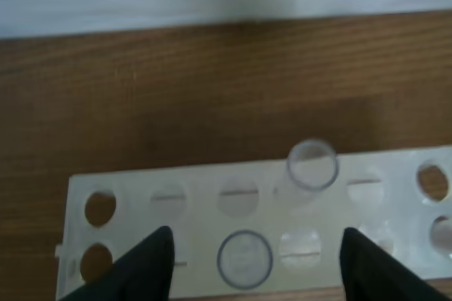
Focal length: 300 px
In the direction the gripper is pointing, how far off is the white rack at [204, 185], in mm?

42 mm

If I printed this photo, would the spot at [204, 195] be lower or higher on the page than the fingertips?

higher

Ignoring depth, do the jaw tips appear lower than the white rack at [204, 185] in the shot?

yes

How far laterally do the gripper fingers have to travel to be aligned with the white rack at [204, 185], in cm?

left 2.5 cm

